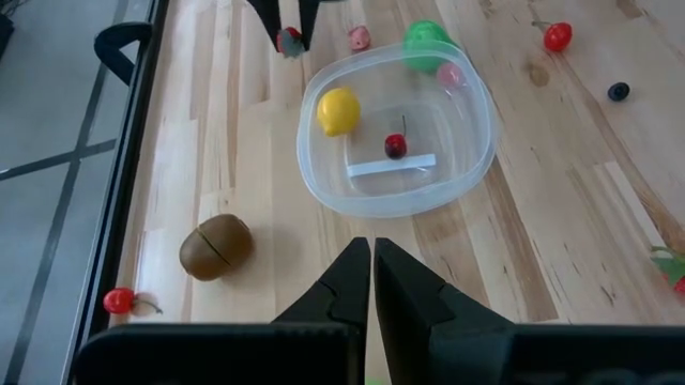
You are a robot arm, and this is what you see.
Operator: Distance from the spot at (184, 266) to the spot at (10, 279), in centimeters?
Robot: Roughly 221.6 centimeters.
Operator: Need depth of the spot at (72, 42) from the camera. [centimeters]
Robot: Roughly 277.5 centimeters.
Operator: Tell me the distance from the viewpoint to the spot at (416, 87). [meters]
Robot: Roughly 0.381 meters.
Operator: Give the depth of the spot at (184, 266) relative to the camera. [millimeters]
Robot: Roughly 304 millimeters.
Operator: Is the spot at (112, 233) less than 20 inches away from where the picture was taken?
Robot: Yes.
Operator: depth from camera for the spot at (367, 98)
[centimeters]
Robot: Roughly 39.2 centimeters.
